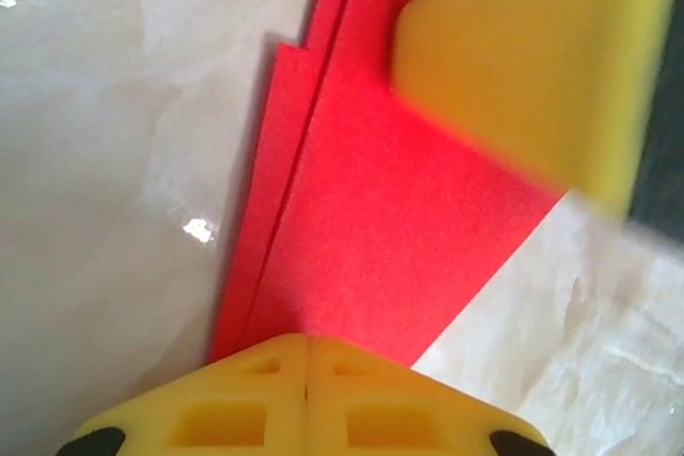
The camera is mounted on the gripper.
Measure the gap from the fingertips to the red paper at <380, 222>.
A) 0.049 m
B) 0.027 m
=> B) 0.027 m
